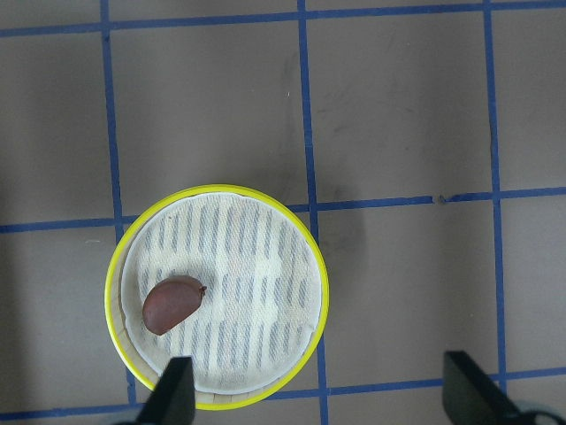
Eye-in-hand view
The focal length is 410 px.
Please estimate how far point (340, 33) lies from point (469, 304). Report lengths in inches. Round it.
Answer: About 15 inches, straight-line.
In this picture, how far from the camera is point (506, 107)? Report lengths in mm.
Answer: I'd estimate 525 millimeters.
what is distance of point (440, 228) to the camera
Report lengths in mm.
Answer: Around 529 millimeters.
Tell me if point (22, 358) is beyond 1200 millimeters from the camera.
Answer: Nope.
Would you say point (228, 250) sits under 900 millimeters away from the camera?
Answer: Yep.
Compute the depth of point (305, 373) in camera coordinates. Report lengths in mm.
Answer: Its depth is about 531 millimeters.
